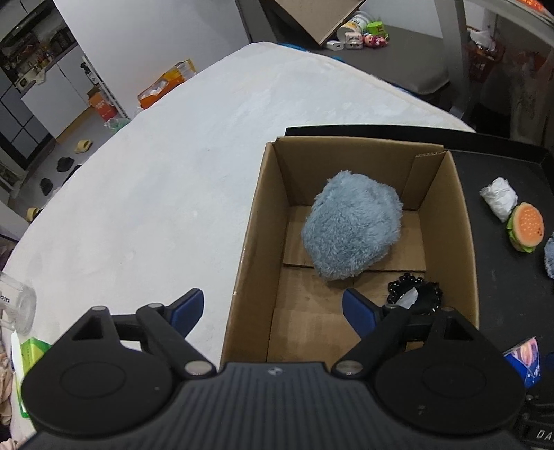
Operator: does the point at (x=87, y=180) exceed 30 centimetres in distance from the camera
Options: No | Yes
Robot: Yes
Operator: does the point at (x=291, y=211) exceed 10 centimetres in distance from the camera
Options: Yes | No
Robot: Yes
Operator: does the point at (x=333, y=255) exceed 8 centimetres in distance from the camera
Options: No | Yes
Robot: Yes
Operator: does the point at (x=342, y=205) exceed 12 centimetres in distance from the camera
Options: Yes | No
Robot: Yes
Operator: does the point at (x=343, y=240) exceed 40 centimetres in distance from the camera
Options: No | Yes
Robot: No
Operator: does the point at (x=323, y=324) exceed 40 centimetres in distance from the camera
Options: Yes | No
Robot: No
